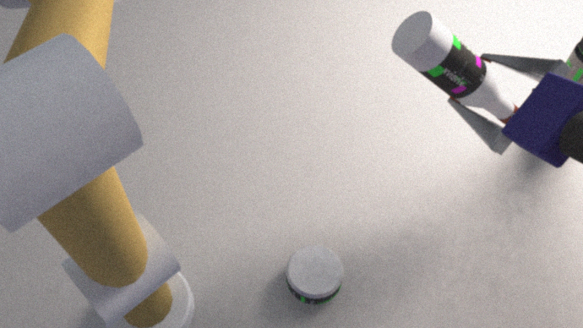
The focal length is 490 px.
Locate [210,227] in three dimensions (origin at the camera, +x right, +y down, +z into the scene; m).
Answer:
(-0.133, 0.105, 0.802)

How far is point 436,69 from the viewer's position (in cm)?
61.1

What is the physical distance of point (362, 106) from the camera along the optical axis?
957 millimetres

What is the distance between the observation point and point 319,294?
27.60 inches

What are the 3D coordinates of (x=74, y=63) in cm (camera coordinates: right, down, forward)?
(-13.6, -6.3, 30.5)

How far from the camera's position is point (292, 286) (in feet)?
2.330

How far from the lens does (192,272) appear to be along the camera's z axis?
755mm

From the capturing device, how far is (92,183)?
0.358m

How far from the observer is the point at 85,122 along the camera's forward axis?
30.4 cm

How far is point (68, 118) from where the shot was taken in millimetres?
299

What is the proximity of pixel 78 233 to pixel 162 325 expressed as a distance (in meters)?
0.321

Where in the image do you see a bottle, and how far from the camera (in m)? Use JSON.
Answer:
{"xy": [450, 64], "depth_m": 0.608}
